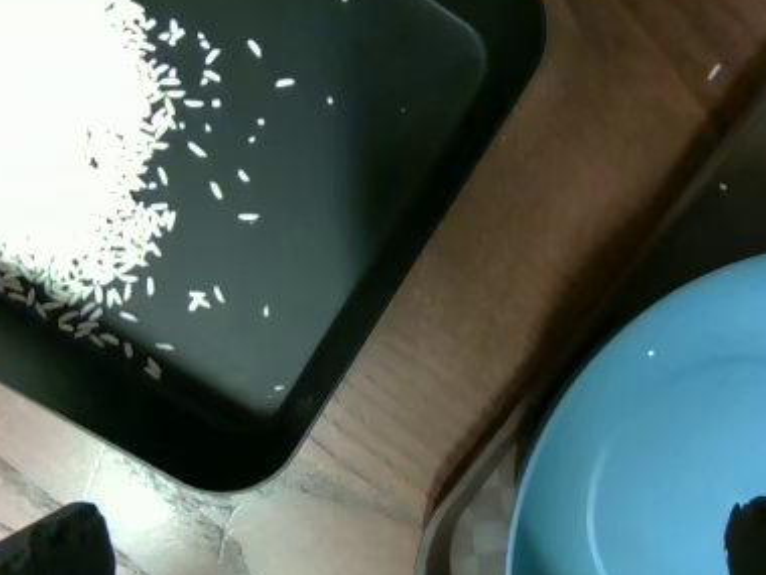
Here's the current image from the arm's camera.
measured fingertip distance to the black tray near (418, 49):
18.0 cm
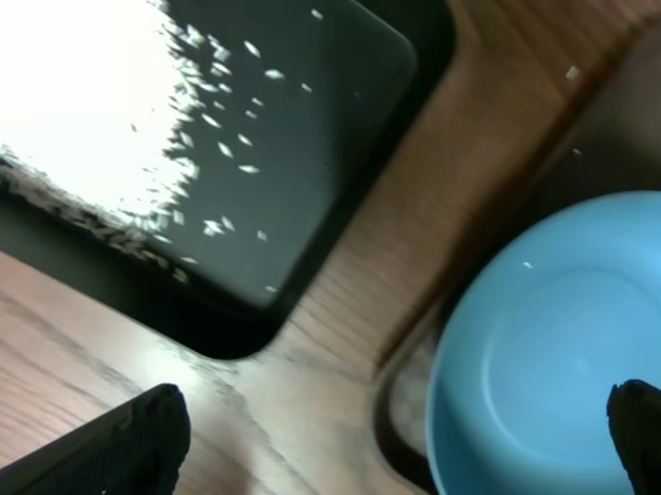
measured fingertip distance to the bowl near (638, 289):
21.5 cm
